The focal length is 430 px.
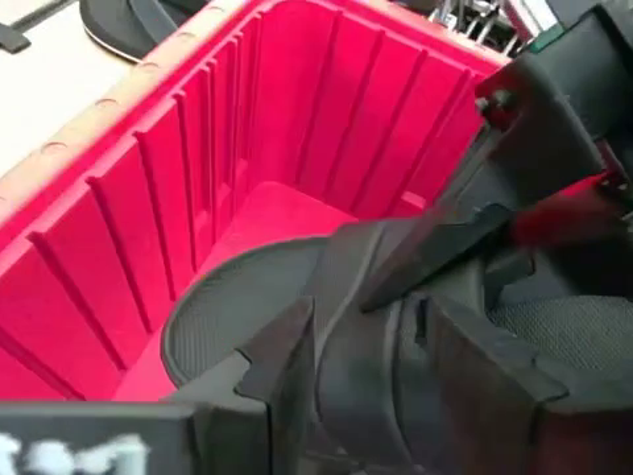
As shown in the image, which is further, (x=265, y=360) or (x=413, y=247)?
(x=413, y=247)

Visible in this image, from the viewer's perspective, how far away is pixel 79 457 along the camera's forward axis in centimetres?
3.6

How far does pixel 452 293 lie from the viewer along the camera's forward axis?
11.2 centimetres

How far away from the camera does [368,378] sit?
11.7 centimetres

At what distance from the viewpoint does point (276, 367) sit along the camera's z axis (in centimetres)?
6.7

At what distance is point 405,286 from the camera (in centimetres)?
11.7

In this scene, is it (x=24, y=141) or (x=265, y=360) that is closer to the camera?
(x=265, y=360)

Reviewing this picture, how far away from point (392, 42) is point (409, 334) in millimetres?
214

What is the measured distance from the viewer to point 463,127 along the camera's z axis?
28.8 cm

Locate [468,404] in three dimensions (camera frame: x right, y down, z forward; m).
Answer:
(0.029, 0.032, 0.079)

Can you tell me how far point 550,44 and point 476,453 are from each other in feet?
0.28

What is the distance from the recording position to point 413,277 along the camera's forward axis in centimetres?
11.6

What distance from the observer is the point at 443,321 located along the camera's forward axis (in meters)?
0.09

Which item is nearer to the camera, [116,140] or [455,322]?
[455,322]

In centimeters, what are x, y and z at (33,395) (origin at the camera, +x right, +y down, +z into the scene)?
(-13.5, 7.5, 20.4)

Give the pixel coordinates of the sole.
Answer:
(222, 310)

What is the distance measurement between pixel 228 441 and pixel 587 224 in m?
0.10

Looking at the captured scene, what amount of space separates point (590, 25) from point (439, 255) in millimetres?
61
